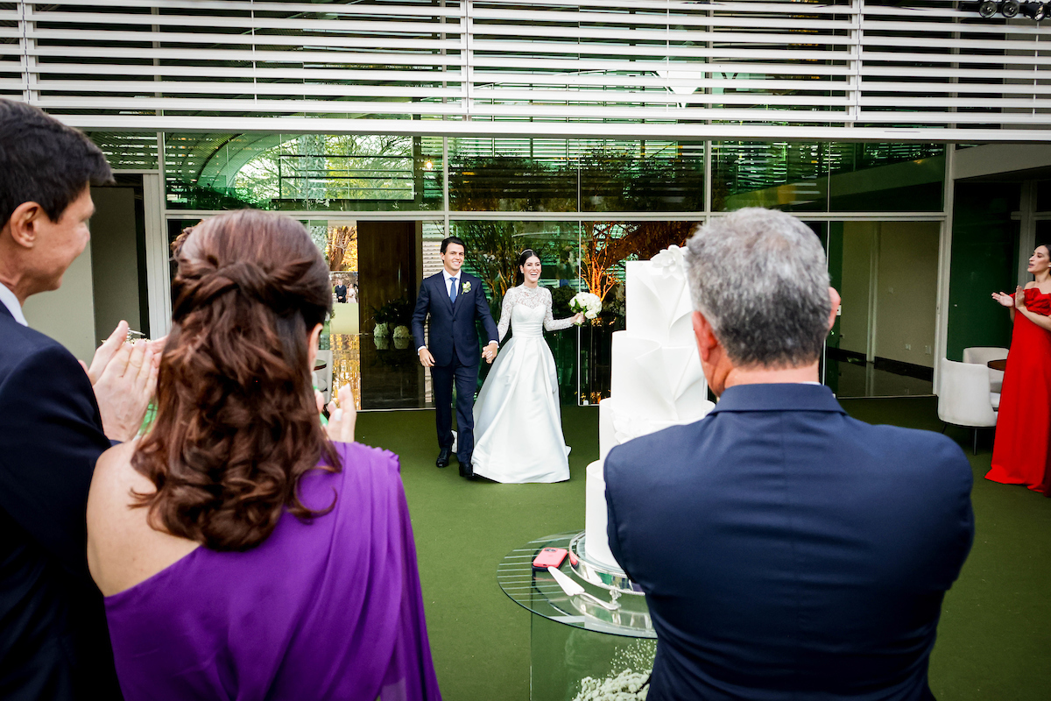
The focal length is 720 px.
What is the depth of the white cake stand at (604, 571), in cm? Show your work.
Edges: (579, 533), (642, 595)
Actual size across the view ≈ 30.9 cm
Apparent size = √((642 − 579)² + (595 − 533)²) = 88 px
Distance = focal length × actual size / apparent size = 720 × 30.9 / 88 = 252.8 cm
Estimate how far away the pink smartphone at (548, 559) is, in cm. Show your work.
Edges: (537, 554), (566, 558)
Actual size across the view ≈ 11.0 cm
Apparent size = √((566 − 537)² + (558 − 554)²) = 29 px
Distance = focal length × actual size / apparent size = 720 × 11.0 / 29 = 273.1 cm
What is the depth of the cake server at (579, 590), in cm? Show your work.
Edges: (553, 577), (619, 604)
Actual size across the view ≈ 24.6 cm
Apparent size = √((619 − 553)² + (604 − 577)²) = 71 px
Distance = focal length × actual size / apparent size = 720 × 24.6 / 71 = 249.5 cm
